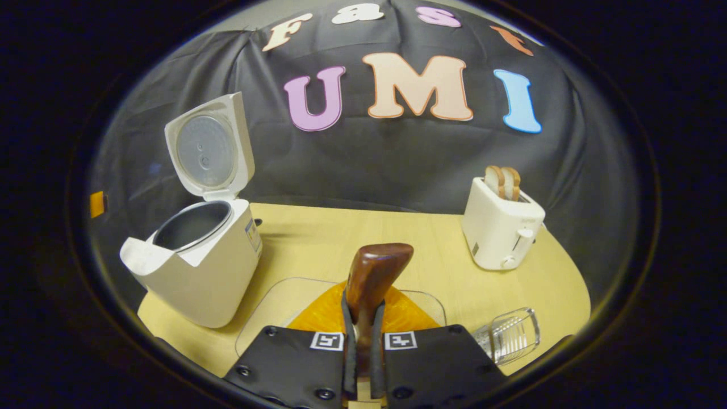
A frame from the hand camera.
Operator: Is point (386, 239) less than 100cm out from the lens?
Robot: yes
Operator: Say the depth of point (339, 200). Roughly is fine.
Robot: roughly 74cm
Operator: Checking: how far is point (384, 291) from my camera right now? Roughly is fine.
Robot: roughly 9cm
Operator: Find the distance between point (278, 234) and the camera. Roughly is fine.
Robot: roughly 49cm
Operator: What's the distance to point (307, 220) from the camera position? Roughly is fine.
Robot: roughly 56cm
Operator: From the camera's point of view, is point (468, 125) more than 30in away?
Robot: no
